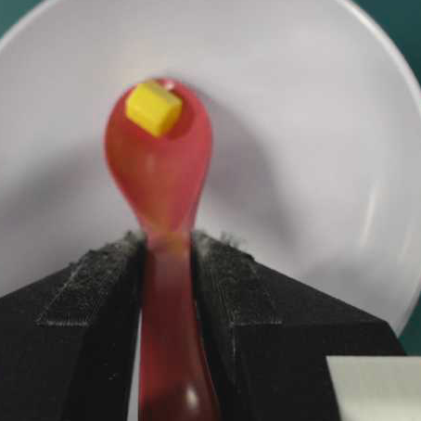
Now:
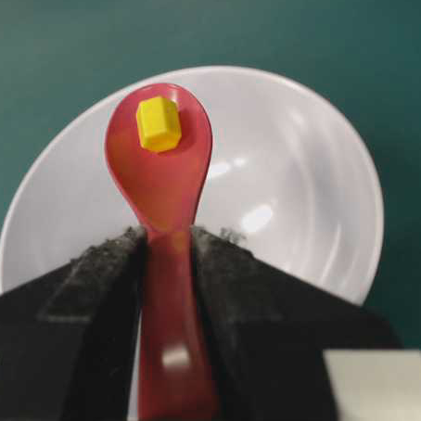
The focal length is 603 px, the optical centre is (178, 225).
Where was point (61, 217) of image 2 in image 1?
[11, 155]
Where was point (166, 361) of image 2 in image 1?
moved
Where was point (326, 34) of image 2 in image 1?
out of view
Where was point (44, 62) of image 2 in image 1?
out of view
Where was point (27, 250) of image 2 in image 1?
out of view
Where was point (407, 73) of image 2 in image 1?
out of view
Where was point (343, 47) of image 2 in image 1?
out of view
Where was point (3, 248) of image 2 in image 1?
out of view
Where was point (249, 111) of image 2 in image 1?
[258, 19]
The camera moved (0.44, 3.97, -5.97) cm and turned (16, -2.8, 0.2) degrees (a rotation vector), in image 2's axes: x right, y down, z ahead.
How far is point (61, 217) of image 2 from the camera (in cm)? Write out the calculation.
In image 1: (11, 155)
Lens distortion: small
Corrected for the turn = (11, 155) rotated by (-16, 2.8, -0.2) degrees = (42, 325)
Parallax in y = 325 - 217 = 108 px
Pixels from centre = 325 - 225 = 100 px
Depth = (focal length · move down - pixels from centre · move ahead) / parallax = (603 · 3.97 - 100 · (-5.97)) / 108 = (2393.91 - (-597)) / 108 = 2990.91 / 108 = 27.7 cm
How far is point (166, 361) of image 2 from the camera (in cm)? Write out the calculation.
In image 1: it moved, so can't triangulate
Depth ≈ 13.9 cm
